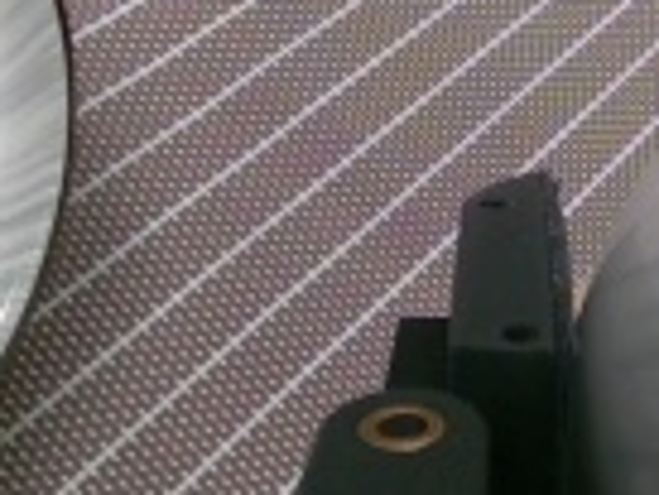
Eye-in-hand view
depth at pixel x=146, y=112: 207 mm
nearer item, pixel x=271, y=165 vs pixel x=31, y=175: pixel x=31, y=175
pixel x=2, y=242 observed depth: 171 mm
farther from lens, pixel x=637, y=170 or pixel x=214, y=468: pixel x=637, y=170
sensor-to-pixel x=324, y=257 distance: 205 mm
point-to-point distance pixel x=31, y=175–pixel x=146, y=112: 39 mm
